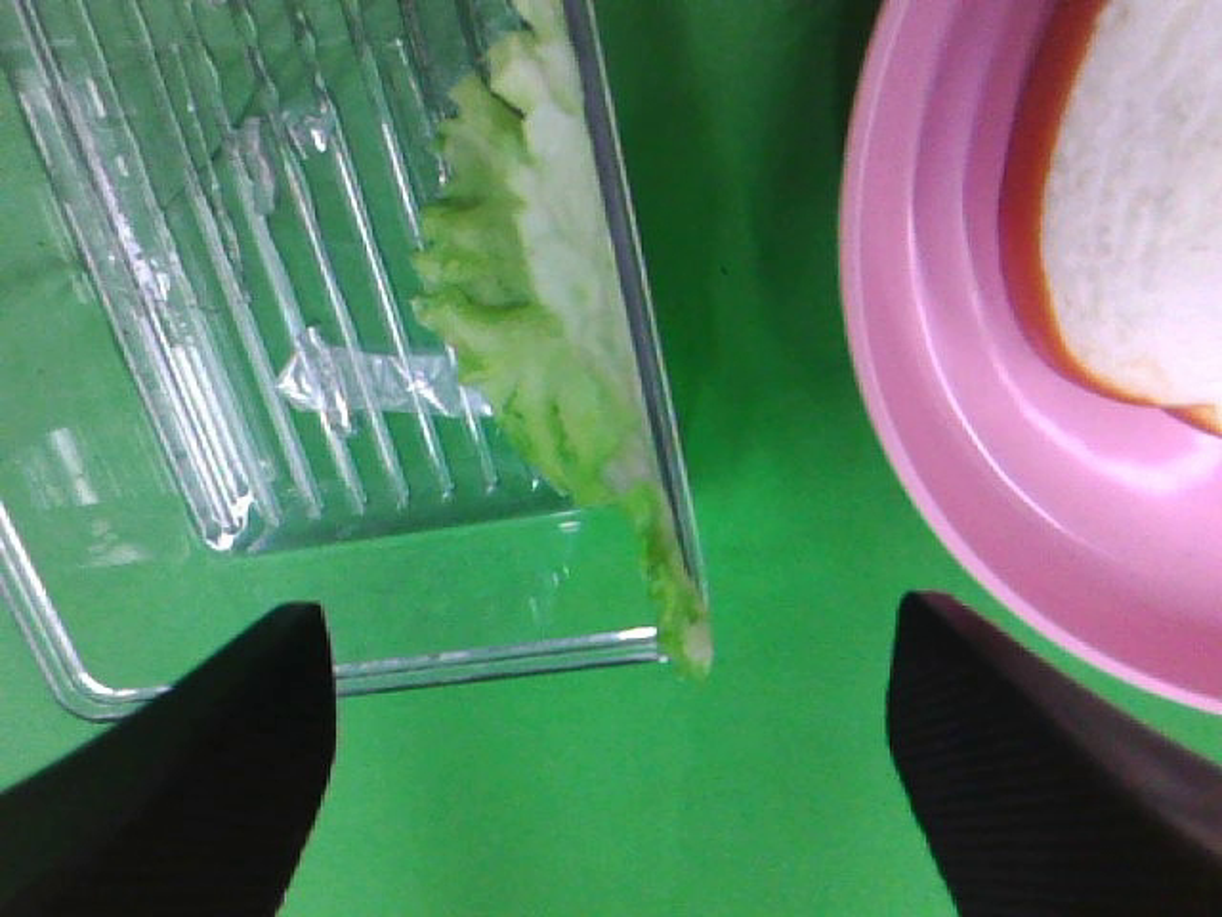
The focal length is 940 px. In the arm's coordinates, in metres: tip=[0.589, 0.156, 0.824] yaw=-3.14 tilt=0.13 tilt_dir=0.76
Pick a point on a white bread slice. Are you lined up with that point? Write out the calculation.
White bread slice: pixel (1131, 195)
Going straight down, the gripper lands at: (642, 381)
Offset right in the picture ≈ 0.081 m
Offset up in the picture ≈ 0.048 m
Picture right, in the arm's axes = (cos(yaw), sin(yaw)) = (cos(-3.14), sin(-3.14)) = (-1.000, -0.002)
Picture up, in the arm's axes = (-sin(yaw), cos(yaw)) = (0.002, -1.000)
Move = offset right * picture right + offset up * picture up = 0.081 * (-1.000, -0.002) + 0.048 * (0.002, -1.000) = (-0.081, -0.048) m
Target = tip + move = (0.589, 0.156) + (-0.081, -0.048) = (0.508, 0.108) m
Distance to move = sqrt((-0.081)^2 + (-0.048)^2) = 0.094 m
Lined up (within 0.02 m)? 0.094 >= 0.02, so no
